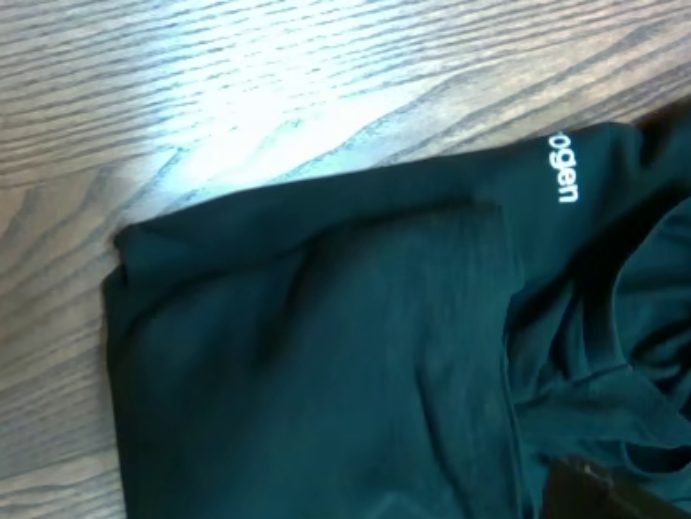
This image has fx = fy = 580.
> For alignment with the black garment at [401, 330], would you move the gripper left or right?
right
> What is the remaining forward travel for the fingers to reach the black garment at [401, 330] in meters? Digits only.
0.125
